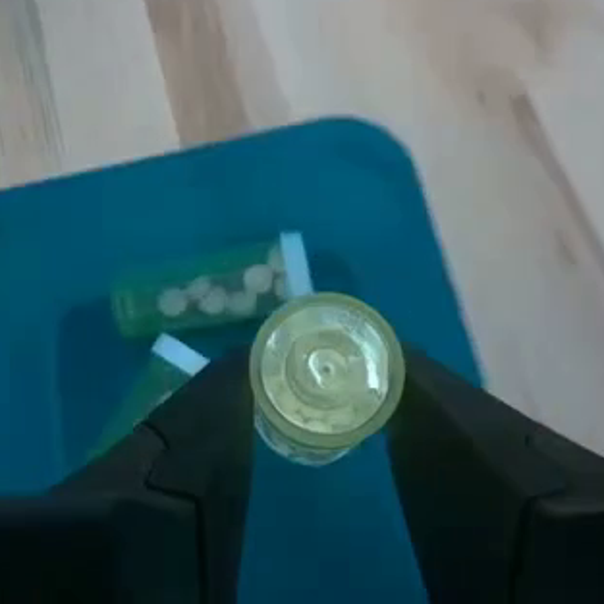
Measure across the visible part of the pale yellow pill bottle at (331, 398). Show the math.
True size ≈ 2.4 cm
Edge pixels: (313, 293), (341, 455)
Apparent size = √((341 − 313)² + (455 − 293)²) = 164 px
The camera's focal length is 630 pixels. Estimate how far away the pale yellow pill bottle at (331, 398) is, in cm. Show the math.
Depth = focal length × true size ÷ apparent size = 630 × 2.4 ÷ 164 = 9.2 cm
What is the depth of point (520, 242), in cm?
21.7
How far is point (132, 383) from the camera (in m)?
0.205
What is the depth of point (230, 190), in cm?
17.3
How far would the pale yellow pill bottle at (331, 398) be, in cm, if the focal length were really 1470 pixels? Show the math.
Depth = focal length × true size ÷ apparent size = 1470 × 2.4 ÷ 164 = 21.5 cm
